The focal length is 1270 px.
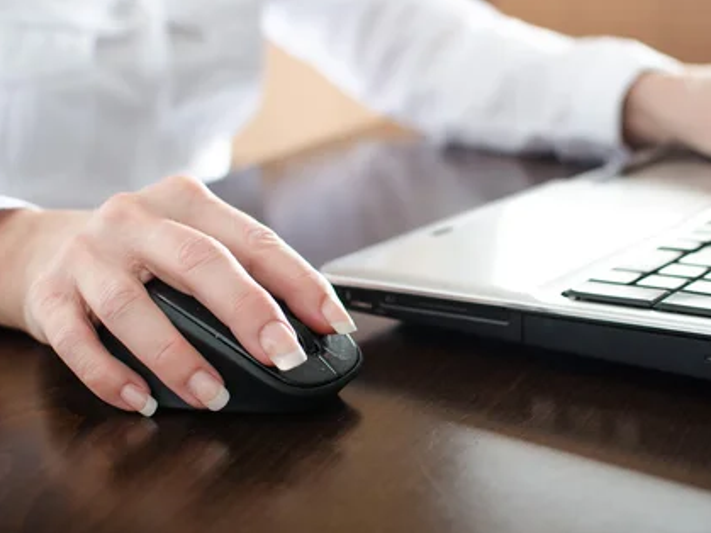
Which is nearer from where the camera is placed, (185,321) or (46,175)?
(185,321)

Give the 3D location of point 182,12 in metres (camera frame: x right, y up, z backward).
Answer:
(-0.15, 0.22, -1.12)

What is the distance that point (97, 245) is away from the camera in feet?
1.97

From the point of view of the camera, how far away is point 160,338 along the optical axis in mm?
558

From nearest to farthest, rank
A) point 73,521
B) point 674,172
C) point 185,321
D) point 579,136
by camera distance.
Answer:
point 73,521, point 185,321, point 674,172, point 579,136

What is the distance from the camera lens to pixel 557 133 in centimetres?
109

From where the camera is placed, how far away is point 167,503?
48 cm

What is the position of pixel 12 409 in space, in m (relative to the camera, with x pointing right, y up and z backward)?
(-0.16, -0.07, -0.59)

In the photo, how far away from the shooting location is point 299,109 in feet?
7.70

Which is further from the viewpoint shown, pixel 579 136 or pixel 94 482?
pixel 579 136

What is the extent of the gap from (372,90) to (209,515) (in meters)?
0.85

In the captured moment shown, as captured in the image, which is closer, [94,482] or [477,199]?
[94,482]

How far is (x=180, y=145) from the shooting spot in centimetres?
115

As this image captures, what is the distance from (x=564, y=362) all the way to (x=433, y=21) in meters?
0.68

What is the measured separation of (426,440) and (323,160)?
0.62 metres

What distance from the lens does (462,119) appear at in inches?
45.7

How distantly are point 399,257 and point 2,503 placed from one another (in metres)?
0.27

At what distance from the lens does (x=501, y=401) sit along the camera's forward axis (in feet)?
1.87

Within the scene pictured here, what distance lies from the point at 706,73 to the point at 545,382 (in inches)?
20.2

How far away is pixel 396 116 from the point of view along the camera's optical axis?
1.25m

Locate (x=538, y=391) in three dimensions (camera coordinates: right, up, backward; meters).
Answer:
(0.08, -0.06, -0.58)

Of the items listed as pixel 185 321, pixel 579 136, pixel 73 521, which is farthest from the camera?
pixel 579 136

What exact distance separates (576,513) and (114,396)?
219 mm
